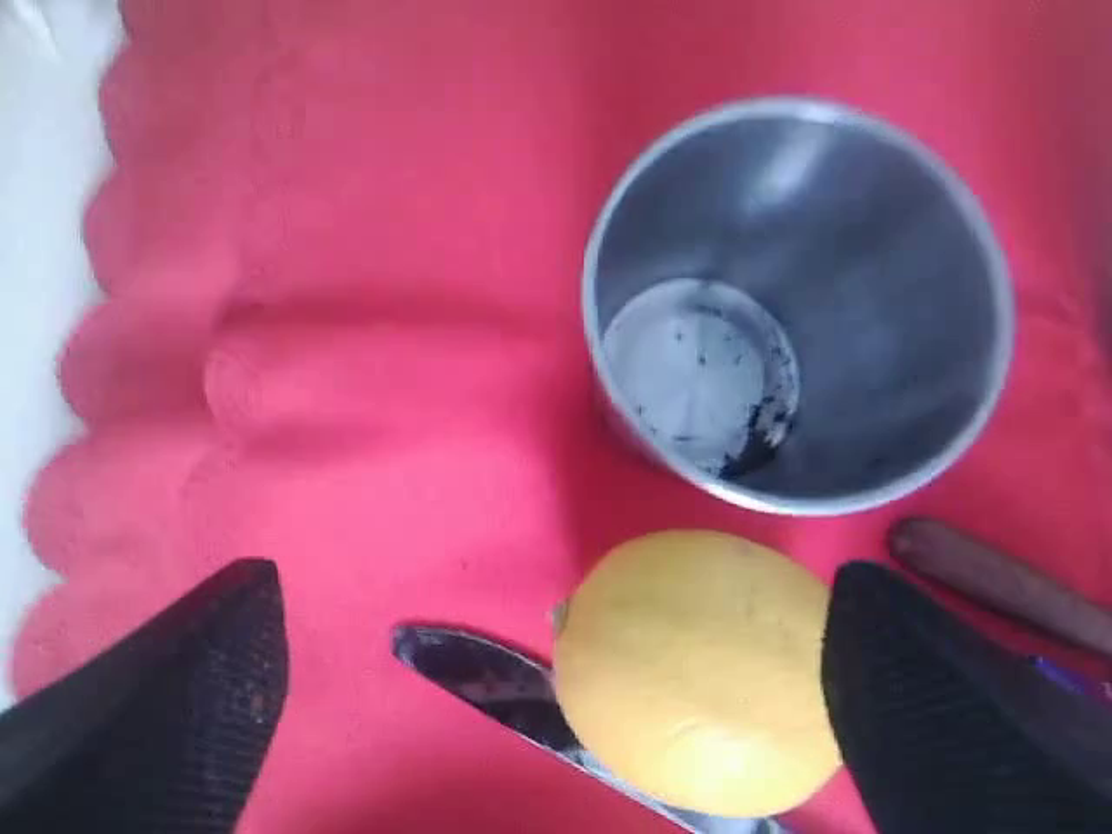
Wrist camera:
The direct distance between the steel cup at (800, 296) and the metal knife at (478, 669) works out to 122mm.
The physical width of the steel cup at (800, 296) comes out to 77mm.
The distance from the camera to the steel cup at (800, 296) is 217mm.
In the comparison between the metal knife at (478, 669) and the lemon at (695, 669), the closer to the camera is the lemon.
